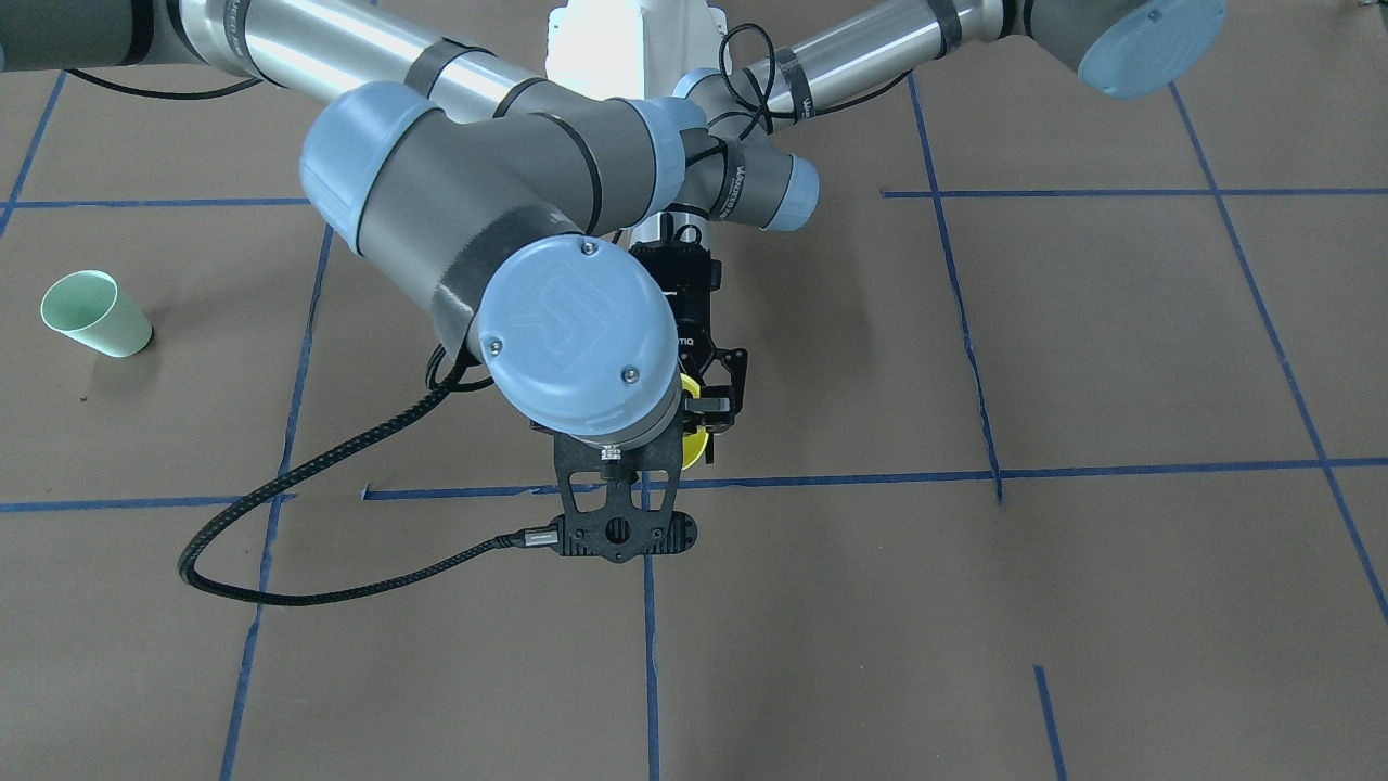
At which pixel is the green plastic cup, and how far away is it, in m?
(91, 306), 0.836 m
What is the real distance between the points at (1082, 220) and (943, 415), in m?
0.368
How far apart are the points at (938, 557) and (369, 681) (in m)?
0.603
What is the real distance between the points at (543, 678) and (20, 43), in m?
0.636
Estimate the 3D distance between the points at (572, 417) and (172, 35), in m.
0.470
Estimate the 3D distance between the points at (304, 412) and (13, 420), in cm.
31.6
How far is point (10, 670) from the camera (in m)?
0.728
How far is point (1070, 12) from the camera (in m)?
0.717
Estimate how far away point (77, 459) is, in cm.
81.7
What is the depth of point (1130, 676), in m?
0.776
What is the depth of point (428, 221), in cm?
31.5
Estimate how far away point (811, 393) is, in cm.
89.0
